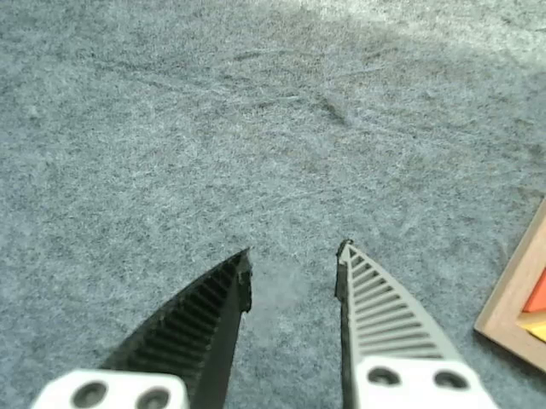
Question: How far off is the spot at 467,328 from the spot at 47,31? (in centimetres)
Answer: 24 cm

Question: What is the direct line distance between the spot at 4,366 and the spot at 192,377? (in centimetres)
Answer: 14 cm

Question: Need depth of the spot at 47,31 from the camera. (in centimetres)
Answer: 19 cm

